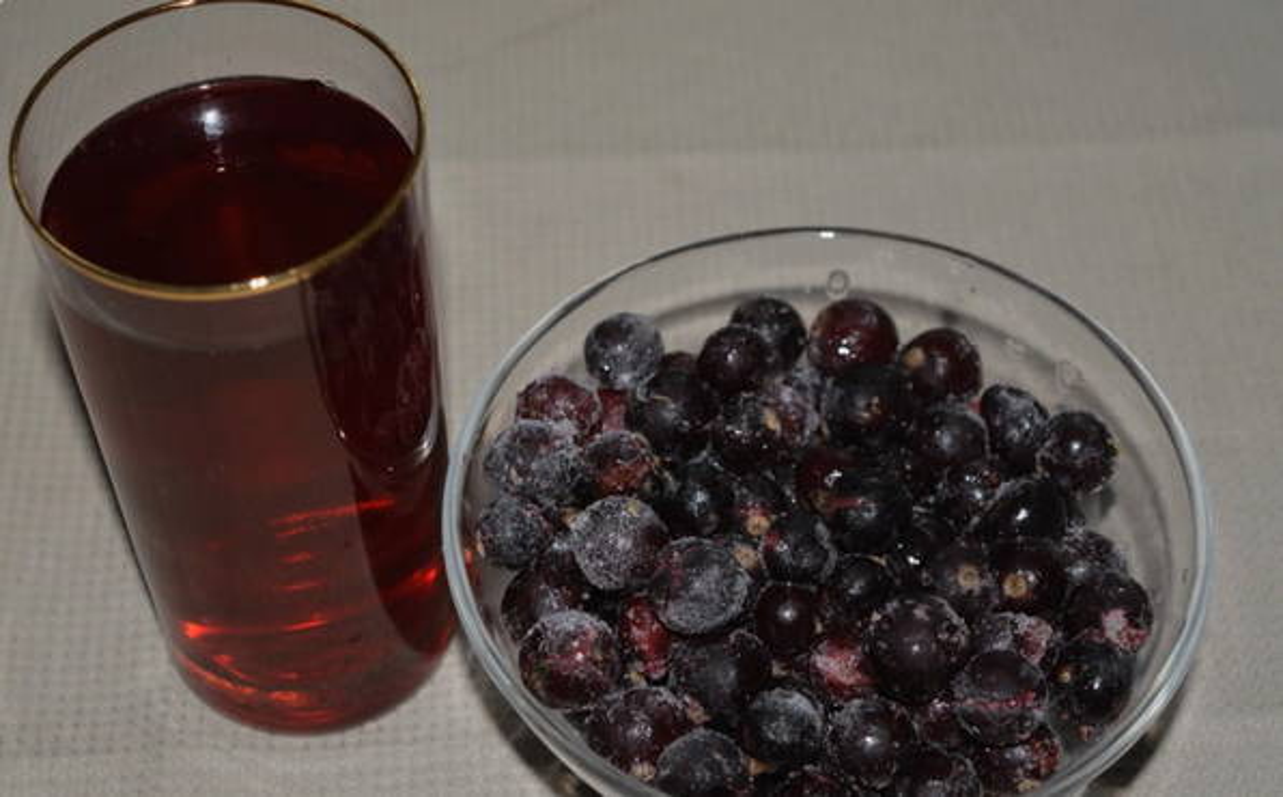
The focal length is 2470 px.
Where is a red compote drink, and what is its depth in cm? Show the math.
Location: (268, 388)
Opposite edges: (209, 85), (332, 724)
Apparent size = √((332 - 209)² + (724 - 85)²) = 651 px
Physical size ≈ 8.9 cm
Depth = focal length · physical size / apparent size = 2470 · 8.9 / 651 = 33.8 cm
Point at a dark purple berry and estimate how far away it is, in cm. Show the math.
Location: (636, 726)
Opposite edges: (588, 744), (685, 711)
Apparent size = √((685 - 588)² + (744 - 711)²) = 102 px
Physical size ≈ 1.4 cm
Depth = focal length · physical size / apparent size = 2470 · 1.4 / 102 = 33.9 cm
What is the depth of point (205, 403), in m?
0.325
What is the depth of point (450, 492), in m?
0.362
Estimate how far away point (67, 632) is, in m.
0.391
